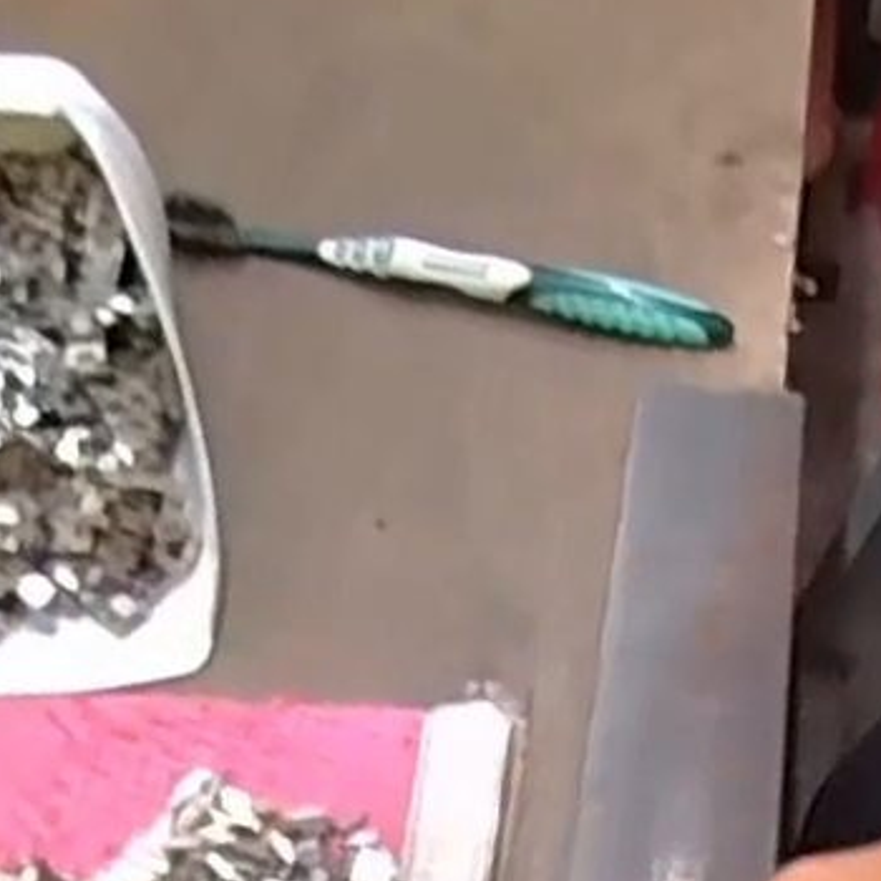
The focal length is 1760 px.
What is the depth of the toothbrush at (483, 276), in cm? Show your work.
Edge pixels: (166, 215), (733, 329)
Physical size across the line of sight: about 17.9 cm
Apparent size = sqrt((733 - 166)^2 + (329 - 215)^2) = 578 px
Depth = focal length * physical size / apparent size = 1760 * 17.9 / 578 = 54.5 cm
